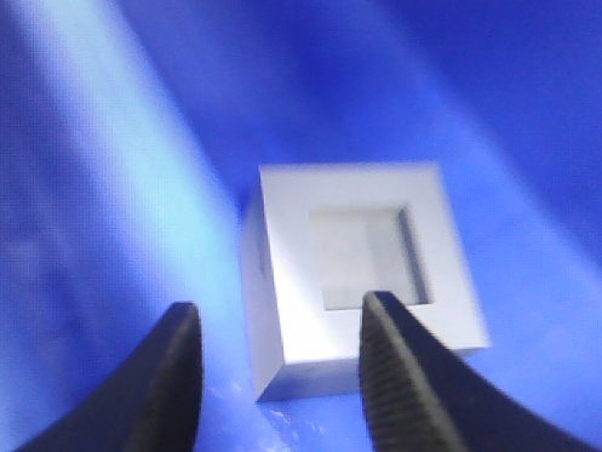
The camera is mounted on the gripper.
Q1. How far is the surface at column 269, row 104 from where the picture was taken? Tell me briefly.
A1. Looks like 43.9 cm.

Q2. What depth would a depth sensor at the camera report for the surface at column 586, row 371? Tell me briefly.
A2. That's 37.1 cm.

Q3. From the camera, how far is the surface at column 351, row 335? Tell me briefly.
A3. The surface at column 351, row 335 sits about 28.0 cm away.

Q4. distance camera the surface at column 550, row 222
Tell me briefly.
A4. 41.2 cm or so.

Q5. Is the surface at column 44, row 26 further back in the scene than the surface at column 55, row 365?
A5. Yes.

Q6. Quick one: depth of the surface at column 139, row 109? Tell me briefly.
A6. The depth is 40.9 cm.

